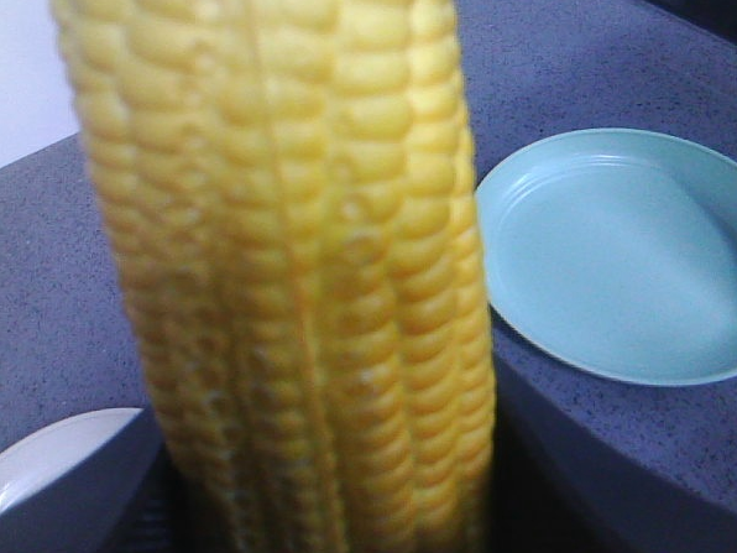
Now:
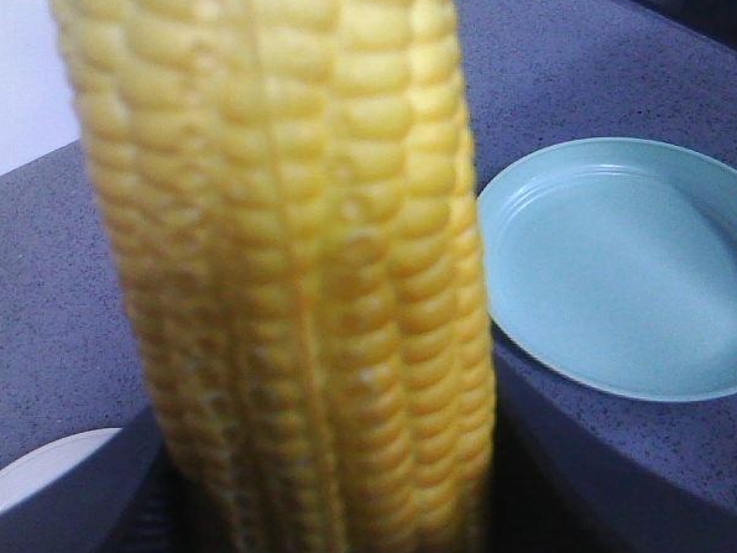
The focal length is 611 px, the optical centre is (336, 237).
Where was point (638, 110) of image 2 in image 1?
[639, 103]
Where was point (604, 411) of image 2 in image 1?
[600, 395]
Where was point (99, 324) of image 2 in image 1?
[105, 309]
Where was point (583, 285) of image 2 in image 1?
[581, 273]
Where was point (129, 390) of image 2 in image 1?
[134, 373]
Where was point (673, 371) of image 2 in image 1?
[669, 357]
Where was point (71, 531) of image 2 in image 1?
on the gripper
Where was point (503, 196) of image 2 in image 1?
[504, 185]
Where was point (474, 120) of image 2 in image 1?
[476, 113]
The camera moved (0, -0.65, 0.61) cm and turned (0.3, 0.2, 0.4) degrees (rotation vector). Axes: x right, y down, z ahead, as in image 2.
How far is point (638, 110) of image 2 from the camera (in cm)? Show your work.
Same point in image 1: (639, 103)
Lens distortion: small
Without the rotation = (639, 103) rotated by (-0.3, -0.2, -0.4) degrees = (635, 104)
Shift in y = 104 - 110 = -6 px, too small to triangulate
Depth ≈ 48.6 cm
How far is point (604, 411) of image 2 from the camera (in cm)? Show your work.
Same point in image 1: (600, 395)
Lens distortion: small
Without the rotation = (600, 395) rotated by (-0.3, -0.2, -0.4) degrees = (599, 396)
Shift in y = 396 - 411 = -15 px
Pixels from centre = 396 - 237 = 159 px
Depth = (focal length × move down - pixels from centre × move ahead) / shift = (611 × (-0.65) - 159 × 0.61) / (-15) = (-397.15 - 96.99) / (-15) = -494.14 / (-15) = 32.9 cm
